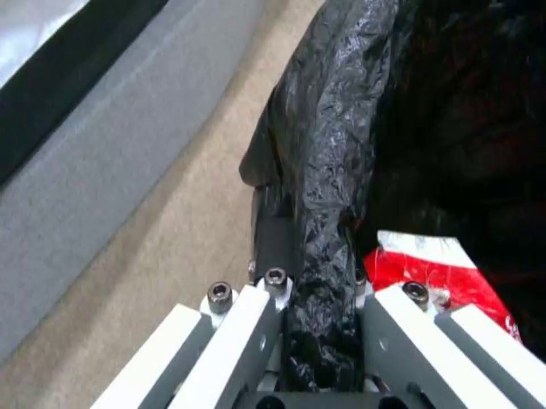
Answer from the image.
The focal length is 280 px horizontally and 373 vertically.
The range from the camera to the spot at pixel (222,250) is 462 millimeters.
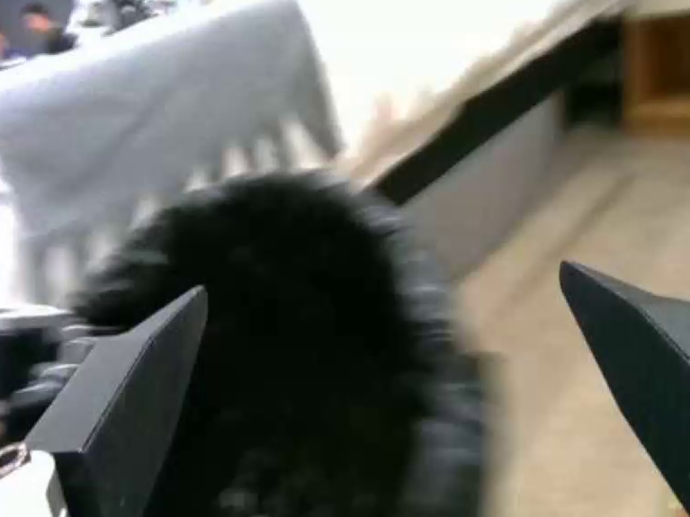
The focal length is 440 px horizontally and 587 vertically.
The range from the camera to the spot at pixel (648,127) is 1283 millimeters.
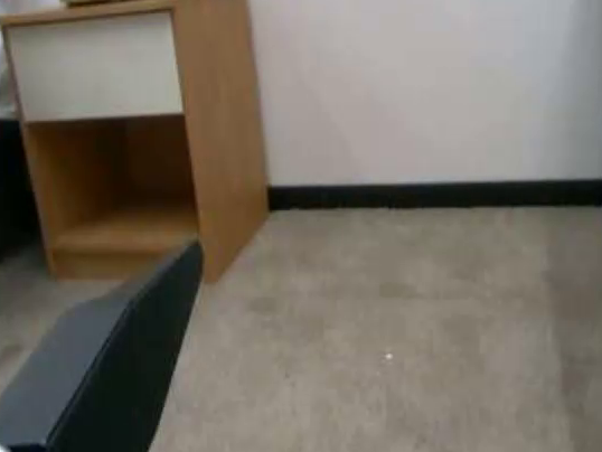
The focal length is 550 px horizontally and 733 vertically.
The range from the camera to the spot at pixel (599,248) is 1021 millimeters.
